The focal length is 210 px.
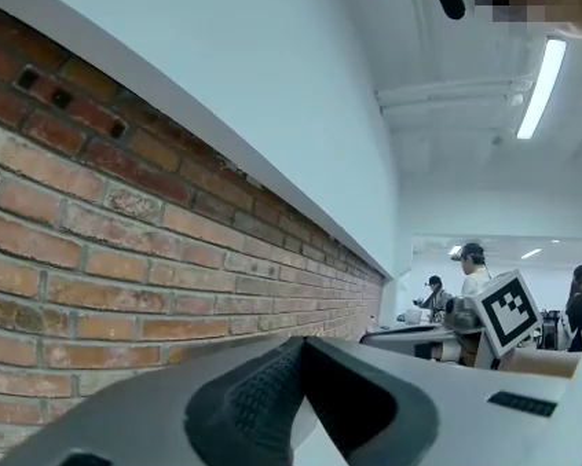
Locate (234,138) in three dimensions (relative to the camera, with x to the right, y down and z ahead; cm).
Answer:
(-11.2, -18.8, 38.7)

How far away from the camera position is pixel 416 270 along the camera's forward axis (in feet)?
13.203

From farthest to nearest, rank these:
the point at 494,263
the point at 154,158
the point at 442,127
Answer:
the point at 494,263 → the point at 442,127 → the point at 154,158

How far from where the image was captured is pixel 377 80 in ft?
5.094

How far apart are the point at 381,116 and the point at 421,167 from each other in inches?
59.56

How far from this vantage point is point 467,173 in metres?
2.515

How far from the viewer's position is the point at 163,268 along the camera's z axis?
1.289 feet

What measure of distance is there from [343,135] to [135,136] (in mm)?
773

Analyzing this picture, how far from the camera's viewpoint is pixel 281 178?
51.7 centimetres

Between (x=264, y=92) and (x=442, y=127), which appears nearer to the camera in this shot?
(x=264, y=92)

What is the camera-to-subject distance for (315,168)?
0.635 meters

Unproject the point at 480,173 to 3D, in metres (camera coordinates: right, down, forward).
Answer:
(2.864, -0.920, 2.411)

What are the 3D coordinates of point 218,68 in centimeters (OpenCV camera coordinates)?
(-13.7, -30.4, 31.7)

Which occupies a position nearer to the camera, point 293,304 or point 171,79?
point 171,79

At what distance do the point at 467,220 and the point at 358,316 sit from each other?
2.251 metres

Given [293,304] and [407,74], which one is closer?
[293,304]

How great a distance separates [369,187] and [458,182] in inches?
97.37

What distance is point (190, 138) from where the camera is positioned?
1.417ft

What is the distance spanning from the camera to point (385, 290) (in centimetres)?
266.8

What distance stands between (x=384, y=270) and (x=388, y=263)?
0.596 feet

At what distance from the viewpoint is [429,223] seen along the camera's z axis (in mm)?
2652

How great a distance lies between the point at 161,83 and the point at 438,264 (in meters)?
5.084

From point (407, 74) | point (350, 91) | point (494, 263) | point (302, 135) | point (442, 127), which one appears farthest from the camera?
point (494, 263)
